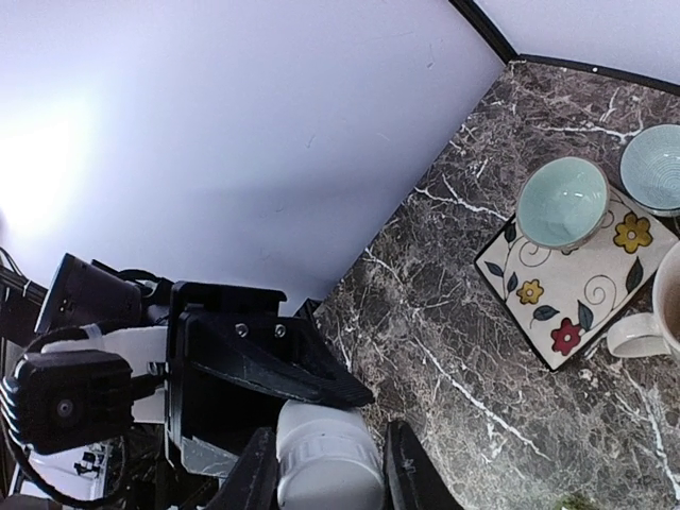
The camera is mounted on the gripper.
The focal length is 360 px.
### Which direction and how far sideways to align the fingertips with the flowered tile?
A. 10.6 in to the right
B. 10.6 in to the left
A

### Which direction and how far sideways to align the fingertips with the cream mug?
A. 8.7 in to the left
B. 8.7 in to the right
B

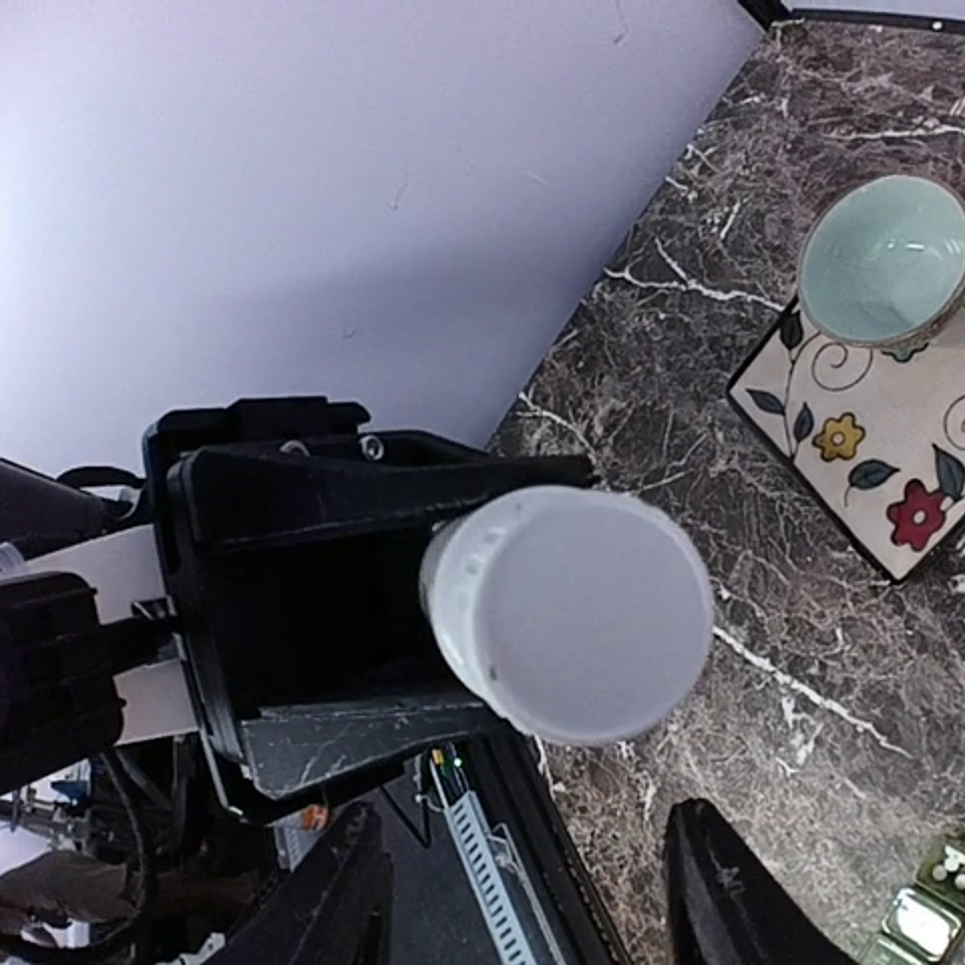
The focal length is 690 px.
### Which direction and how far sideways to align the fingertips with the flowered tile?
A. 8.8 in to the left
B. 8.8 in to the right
B

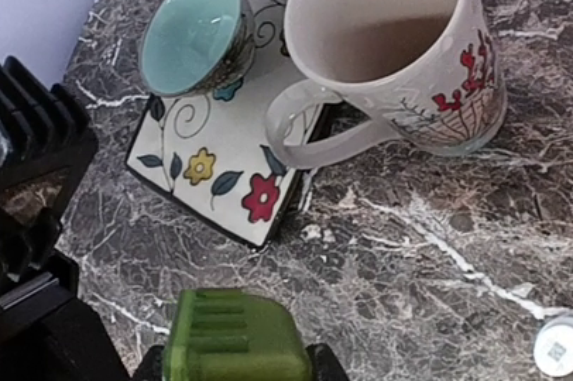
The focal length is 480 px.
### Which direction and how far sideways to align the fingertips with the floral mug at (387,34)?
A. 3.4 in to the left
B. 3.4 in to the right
B

